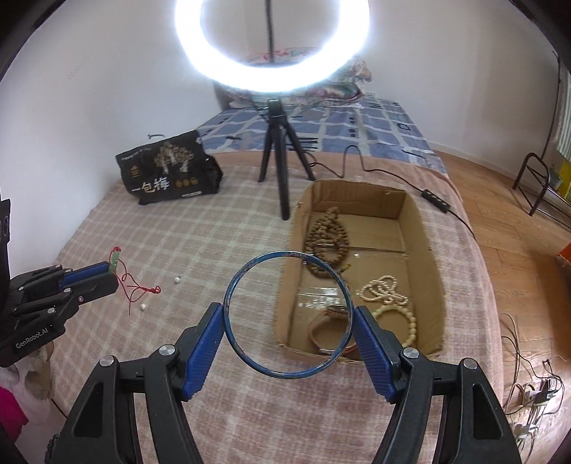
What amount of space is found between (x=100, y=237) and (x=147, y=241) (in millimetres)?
177

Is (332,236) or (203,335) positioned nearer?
(203,335)

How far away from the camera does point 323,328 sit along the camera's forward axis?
23.6cm

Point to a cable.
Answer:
(444, 206)

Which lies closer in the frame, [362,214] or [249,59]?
[249,59]

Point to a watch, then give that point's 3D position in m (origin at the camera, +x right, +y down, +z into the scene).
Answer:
(328, 328), at (0.050, 0.110, 0.236)

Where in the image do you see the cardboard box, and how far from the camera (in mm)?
[428, 250], 241 mm

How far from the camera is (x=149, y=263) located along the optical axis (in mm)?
338

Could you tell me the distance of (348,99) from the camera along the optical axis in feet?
3.091

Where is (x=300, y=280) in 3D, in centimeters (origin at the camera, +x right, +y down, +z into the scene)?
(2.1, 6.4, 29.2)

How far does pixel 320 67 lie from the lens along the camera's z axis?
0.245 metres

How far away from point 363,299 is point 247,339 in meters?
0.152

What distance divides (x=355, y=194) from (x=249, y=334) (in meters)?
0.266

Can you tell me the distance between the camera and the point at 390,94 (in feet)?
3.971

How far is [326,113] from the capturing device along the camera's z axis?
2.936 ft

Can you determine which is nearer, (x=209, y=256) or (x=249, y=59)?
(x=249, y=59)

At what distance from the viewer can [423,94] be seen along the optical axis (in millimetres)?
1111

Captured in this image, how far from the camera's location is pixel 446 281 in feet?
0.867

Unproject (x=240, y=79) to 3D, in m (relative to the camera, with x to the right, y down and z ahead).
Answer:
(-0.067, -0.227, 0.270)

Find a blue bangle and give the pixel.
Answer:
(288, 317)

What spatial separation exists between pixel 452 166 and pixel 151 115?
1.736 meters
